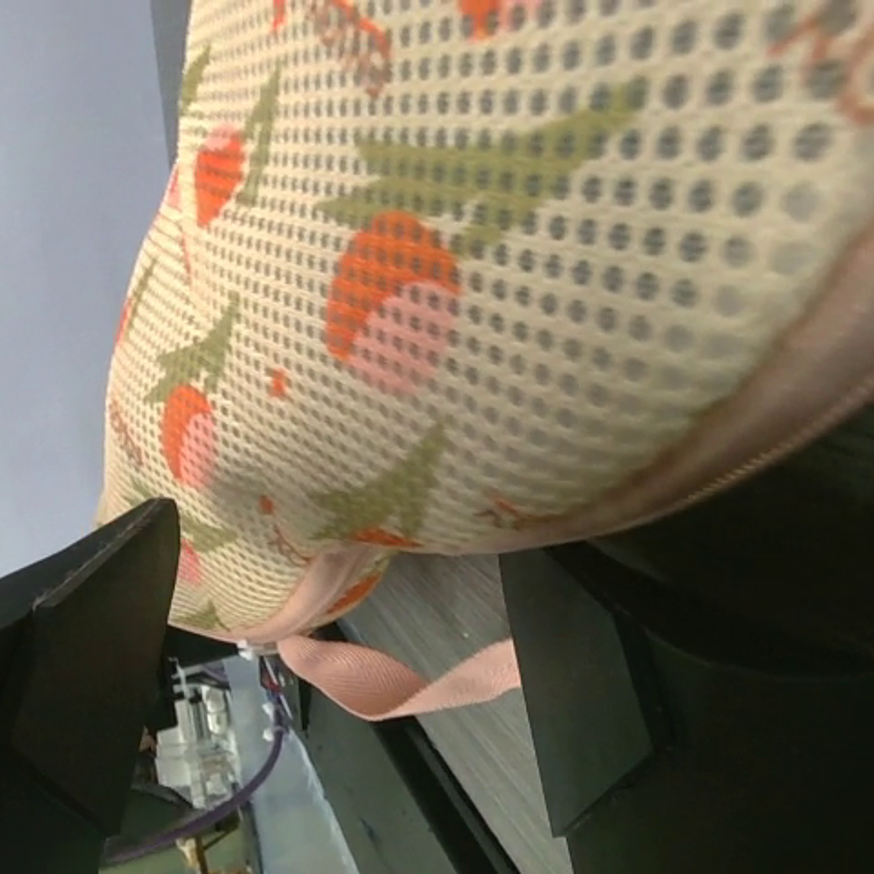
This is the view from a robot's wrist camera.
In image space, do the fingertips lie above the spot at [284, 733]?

yes

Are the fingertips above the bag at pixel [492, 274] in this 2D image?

no

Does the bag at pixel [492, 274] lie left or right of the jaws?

right

